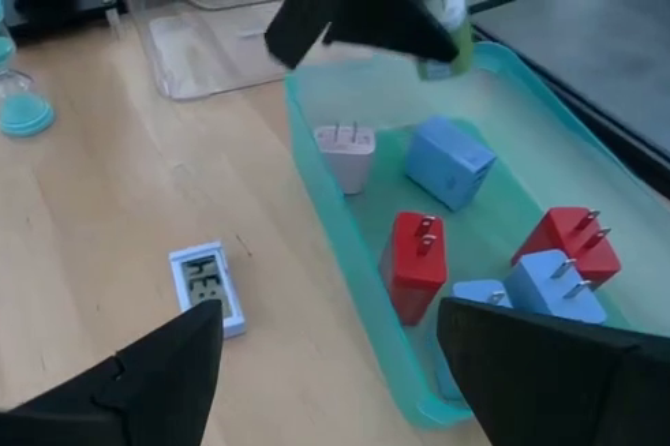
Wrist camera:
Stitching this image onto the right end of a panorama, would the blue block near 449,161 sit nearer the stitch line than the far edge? no
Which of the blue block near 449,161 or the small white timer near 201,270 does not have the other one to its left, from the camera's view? the small white timer
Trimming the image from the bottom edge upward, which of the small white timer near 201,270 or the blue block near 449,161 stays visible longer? the blue block
